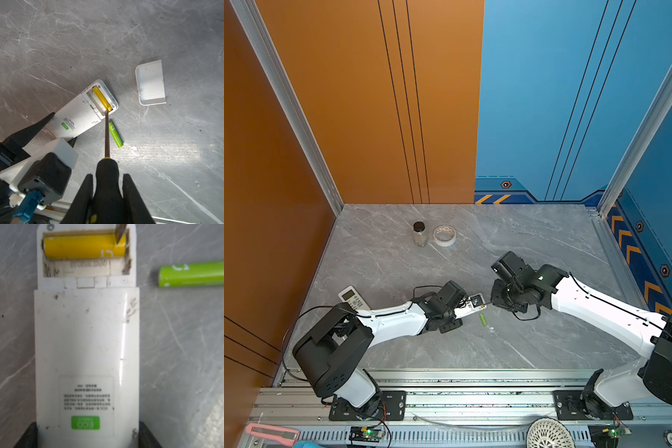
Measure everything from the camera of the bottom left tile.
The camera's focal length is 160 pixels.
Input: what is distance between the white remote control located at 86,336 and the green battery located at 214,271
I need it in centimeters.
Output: 6.6 cm
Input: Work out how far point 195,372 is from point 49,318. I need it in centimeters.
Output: 8.1 cm
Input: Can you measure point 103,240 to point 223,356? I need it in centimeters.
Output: 8.2 cm
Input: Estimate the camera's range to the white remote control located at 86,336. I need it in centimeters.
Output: 8.2 cm
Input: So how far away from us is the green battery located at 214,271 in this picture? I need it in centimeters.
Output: 8.4 cm
